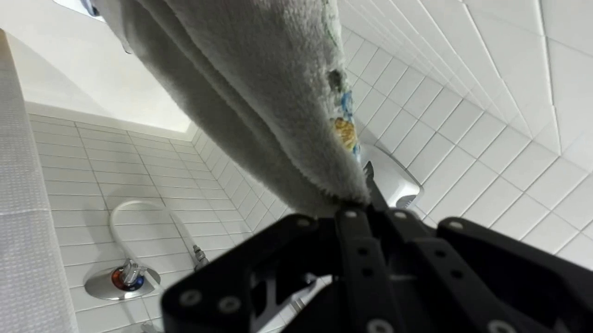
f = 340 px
**From the camera, how far is the spot at (347,254) (meters)?**
approximately 0.096 m

**What's the distance from my viewpoint to the spot at (425,77) (meters)?**
approximately 1.061 m

**Quick one: depth of the spot at (545,263) (meters)?**
approximately 0.100 m

**From the camera's viewpoint, is the spot at (31,274) closer in than the spot at (434,63)? Return a boolean.**
true

